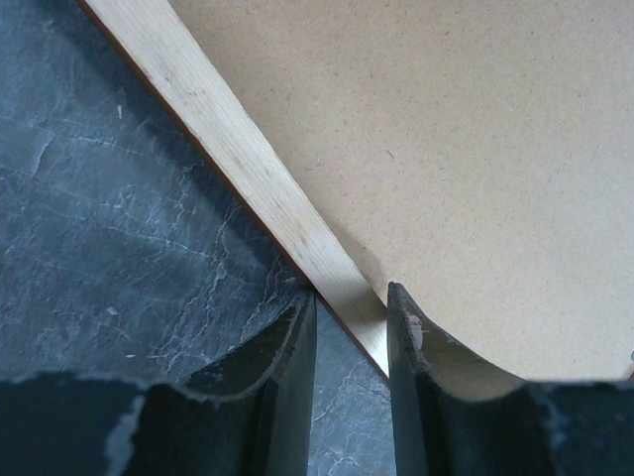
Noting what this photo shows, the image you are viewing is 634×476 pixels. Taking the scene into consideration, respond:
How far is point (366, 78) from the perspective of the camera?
136mm

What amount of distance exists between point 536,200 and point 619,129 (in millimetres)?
60

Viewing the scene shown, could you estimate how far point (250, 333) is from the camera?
5.90 inches

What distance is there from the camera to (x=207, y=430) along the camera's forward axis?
0.04 m

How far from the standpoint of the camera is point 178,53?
0.345 feet

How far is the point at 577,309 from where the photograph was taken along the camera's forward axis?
0.21 meters

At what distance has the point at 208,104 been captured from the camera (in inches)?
4.39

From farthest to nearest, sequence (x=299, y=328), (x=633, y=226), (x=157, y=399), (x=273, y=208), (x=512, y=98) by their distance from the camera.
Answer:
(x=633, y=226), (x=512, y=98), (x=273, y=208), (x=299, y=328), (x=157, y=399)

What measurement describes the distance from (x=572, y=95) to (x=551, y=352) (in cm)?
12.6

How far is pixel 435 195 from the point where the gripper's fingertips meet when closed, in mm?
49

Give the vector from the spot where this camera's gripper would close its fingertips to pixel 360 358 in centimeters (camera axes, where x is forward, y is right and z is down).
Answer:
(2.2, 0.6, 2.9)

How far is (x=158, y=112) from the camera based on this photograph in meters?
0.12

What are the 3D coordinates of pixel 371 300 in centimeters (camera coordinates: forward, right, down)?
(14.9, 2.0, 2.2)

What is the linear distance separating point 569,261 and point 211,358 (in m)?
0.17

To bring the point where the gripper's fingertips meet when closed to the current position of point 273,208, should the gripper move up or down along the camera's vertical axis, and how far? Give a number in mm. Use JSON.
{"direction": "up", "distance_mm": 28}

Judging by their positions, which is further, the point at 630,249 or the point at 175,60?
the point at 630,249

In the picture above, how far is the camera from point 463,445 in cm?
5.1

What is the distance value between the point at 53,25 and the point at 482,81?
5.24 inches

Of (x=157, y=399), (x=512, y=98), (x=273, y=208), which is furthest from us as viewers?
(x=512, y=98)

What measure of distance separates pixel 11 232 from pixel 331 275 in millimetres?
88

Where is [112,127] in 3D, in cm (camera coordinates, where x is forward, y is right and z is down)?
(12.0, -5.5, -3.0)

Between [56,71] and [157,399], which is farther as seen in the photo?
[56,71]

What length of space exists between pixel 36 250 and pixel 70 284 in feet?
0.04

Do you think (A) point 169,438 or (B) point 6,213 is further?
(B) point 6,213

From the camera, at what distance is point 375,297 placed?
149 mm

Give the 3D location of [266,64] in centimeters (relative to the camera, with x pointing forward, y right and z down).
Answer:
(12.5, -1.4, -5.0)

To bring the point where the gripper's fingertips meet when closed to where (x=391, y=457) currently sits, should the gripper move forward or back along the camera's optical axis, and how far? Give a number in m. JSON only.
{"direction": "forward", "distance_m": 0.042}
